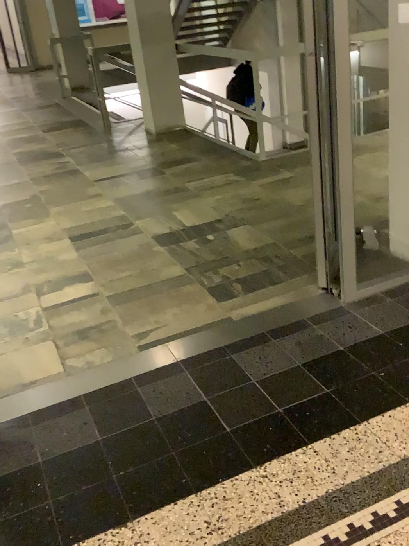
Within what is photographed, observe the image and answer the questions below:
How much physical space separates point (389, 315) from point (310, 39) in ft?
3.91

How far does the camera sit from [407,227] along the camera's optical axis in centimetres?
301

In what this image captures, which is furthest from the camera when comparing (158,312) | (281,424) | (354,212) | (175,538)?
(354,212)

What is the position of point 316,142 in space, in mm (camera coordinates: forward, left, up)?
(2655, -487, 566)

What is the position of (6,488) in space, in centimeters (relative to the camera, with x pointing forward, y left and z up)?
(202, 62, -67)

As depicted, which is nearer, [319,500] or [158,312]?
[319,500]

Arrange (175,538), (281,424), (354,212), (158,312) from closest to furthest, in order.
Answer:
(175,538)
(281,424)
(158,312)
(354,212)

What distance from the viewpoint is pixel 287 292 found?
295 cm

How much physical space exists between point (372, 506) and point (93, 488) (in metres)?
0.84

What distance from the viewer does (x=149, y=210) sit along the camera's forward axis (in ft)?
14.1

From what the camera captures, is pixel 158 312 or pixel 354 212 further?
pixel 354 212

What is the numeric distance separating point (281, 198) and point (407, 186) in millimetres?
1381

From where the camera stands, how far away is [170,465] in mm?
2016

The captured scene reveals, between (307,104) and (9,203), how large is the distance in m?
2.92

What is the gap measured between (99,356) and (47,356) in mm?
237

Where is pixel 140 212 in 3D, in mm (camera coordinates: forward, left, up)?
(4268, 437, 413)

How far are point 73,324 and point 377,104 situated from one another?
2366 mm

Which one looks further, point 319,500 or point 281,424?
point 281,424

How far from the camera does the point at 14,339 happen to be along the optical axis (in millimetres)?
2870

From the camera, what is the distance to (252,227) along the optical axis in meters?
3.78

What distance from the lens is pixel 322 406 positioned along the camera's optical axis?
2172 millimetres

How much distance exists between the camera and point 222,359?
8.25 feet

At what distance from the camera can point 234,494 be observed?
1.87m
